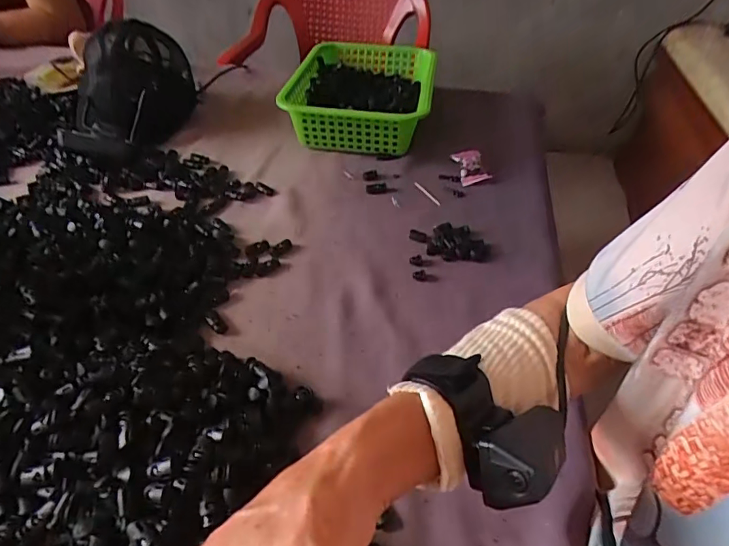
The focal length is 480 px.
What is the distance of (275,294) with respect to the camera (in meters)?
0.506

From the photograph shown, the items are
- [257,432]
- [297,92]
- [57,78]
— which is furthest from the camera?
[57,78]

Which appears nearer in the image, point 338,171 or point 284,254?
point 284,254

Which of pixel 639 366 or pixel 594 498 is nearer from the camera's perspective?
pixel 639 366

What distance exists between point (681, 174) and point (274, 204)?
136.1 centimetres

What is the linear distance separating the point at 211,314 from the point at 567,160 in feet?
4.494

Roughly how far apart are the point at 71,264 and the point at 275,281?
192 mm

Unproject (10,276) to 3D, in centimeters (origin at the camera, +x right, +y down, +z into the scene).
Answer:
(-30.7, 0.3, 41.5)

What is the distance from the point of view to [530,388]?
0.297 metres

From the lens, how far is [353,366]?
1.448 ft

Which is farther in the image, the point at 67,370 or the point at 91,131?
the point at 91,131

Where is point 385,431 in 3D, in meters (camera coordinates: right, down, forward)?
(0.010, 0.077, 0.233)

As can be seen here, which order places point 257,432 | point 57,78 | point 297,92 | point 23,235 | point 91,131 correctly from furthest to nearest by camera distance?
1. point 57,78
2. point 297,92
3. point 91,131
4. point 23,235
5. point 257,432

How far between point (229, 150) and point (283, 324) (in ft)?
1.250

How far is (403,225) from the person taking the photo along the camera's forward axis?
0.601m

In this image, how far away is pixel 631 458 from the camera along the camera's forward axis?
337 millimetres

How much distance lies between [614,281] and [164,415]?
1.046ft

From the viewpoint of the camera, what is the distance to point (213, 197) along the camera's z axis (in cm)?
63.5

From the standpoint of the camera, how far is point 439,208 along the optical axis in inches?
24.97

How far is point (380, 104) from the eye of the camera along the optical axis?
74.3 cm

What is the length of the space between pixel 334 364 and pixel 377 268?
0.142 meters

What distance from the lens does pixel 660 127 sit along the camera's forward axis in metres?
1.469

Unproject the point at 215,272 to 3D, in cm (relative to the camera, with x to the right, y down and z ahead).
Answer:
(-15.8, 0.0, 51.2)
